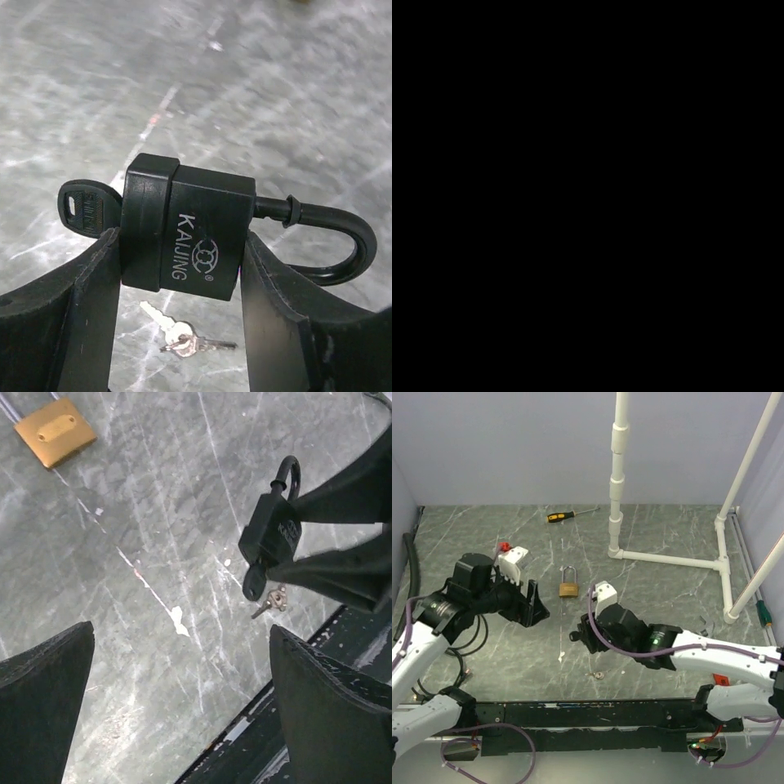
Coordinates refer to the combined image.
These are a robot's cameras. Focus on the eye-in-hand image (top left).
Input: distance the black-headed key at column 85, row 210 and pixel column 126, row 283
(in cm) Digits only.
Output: 3.4
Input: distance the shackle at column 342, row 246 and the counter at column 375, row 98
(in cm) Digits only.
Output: 10.3
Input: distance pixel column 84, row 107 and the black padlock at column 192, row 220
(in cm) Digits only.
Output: 18.5
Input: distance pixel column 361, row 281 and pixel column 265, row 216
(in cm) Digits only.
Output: 14.1
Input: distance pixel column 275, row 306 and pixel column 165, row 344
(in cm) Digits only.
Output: 20.5
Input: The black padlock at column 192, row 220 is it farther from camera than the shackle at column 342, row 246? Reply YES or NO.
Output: NO
